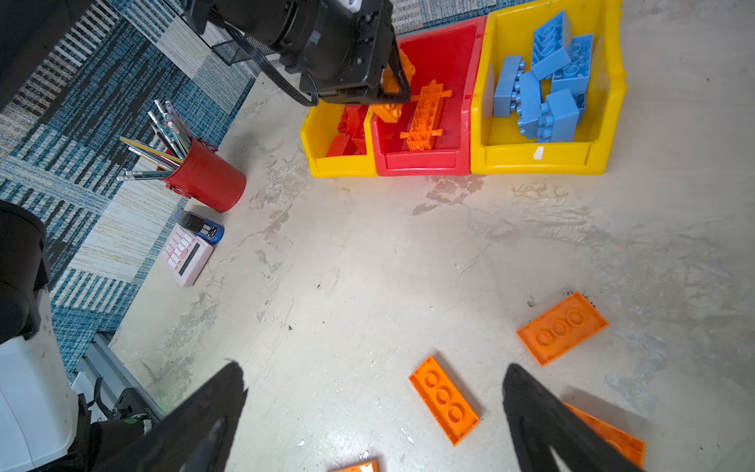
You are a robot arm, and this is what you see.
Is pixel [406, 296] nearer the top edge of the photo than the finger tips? yes
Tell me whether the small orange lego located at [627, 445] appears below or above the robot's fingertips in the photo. below
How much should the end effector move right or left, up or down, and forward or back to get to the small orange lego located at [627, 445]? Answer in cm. 18.4 cm to the right, 12.6 cm down, 4.7 cm forward
